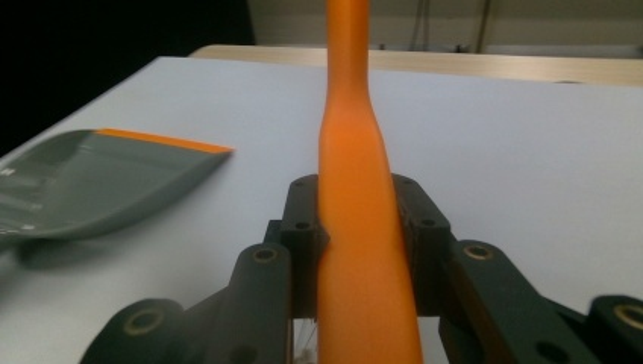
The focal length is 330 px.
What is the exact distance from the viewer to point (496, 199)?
22.7cm

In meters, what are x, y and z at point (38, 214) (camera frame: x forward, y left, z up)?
(0.268, 0.231, -0.027)

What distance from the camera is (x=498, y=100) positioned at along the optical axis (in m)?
0.310

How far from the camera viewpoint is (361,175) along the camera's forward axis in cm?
7.9

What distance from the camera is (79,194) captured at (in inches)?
11.38

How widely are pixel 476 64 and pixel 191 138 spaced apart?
344mm

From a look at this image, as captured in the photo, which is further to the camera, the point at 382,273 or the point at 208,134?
the point at 208,134

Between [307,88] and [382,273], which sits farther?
[307,88]

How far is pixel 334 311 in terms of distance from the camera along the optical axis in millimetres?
68

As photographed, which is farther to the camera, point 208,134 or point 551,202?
point 208,134

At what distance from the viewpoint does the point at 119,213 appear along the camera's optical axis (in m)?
0.231

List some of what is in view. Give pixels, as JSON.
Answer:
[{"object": "brush", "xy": [357, 188]}]

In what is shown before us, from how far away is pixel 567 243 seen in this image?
196mm

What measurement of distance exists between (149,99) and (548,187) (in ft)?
1.414

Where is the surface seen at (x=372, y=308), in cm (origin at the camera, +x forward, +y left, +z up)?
(6.7, -1.0, -2.6)

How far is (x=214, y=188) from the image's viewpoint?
0.900 ft

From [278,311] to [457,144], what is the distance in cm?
25.6

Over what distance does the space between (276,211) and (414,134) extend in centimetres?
13.9
